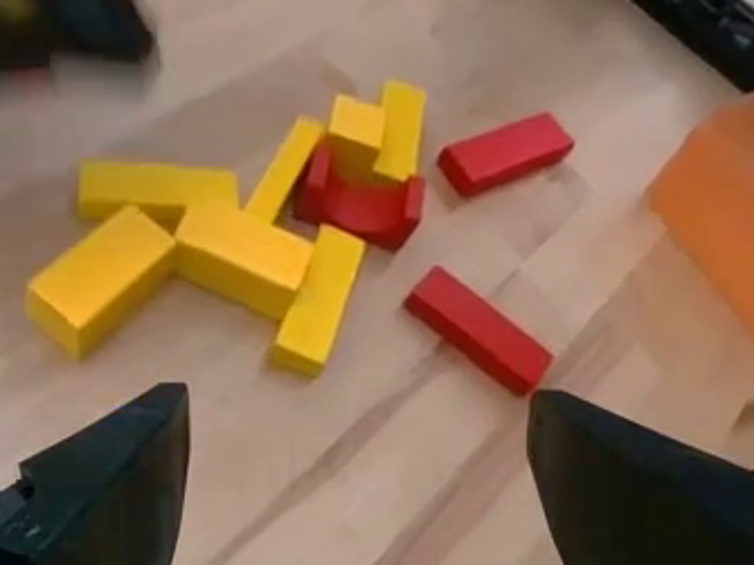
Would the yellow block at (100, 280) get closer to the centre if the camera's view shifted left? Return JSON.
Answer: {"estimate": "yes"}
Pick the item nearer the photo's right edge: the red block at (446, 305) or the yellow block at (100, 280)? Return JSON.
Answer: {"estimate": "the red block"}
